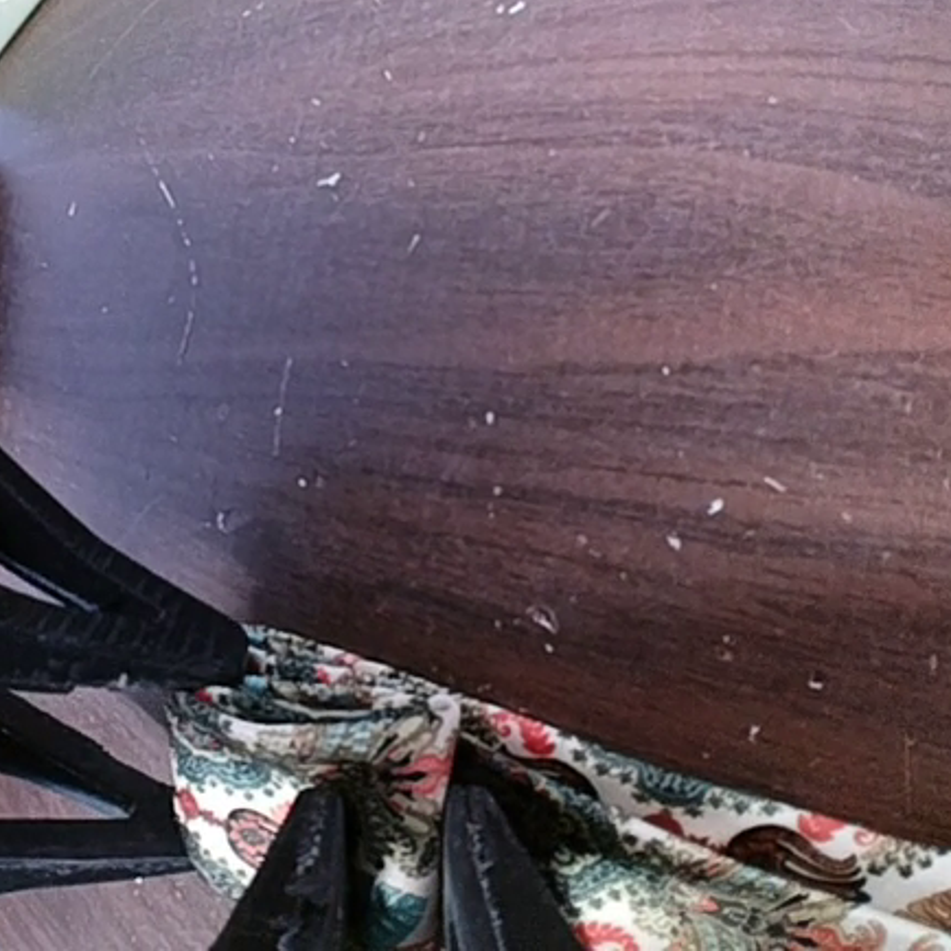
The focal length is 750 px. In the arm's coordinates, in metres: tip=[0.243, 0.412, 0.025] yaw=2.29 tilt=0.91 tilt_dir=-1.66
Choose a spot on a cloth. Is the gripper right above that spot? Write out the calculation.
Cloth: pixel (656, 857)
Where the gripper would land: (392, 820)
Offset right in the picture ≈ 0.036 m
Offset up in the picture ≈ -0.002 m
Picture right, in the arm's axes = (cos(yaw), sin(yaw)) = (cos(2.29), sin(2.29)) = (-0.659, 0.752)
Picture up, in the arm's axes = (-sin(yaw), cos(yaw)) = (-0.752, -0.659)
Move = offset right × picture right + offset up × picture up = 0.036 × (-0.659, 0.752) + (-0.002) × (-0.752, -0.659) = (-0.022, 0.028) m
Goal = tip + move = (0.243, 0.412) + (-0.022, 0.028) = (0.221, 0.440) m
Distance to move = √((-0.022)² + 0.028²) = 0.036 m
Lined up (within 0.02 m)? 0.036 ≥ 0.02, so no
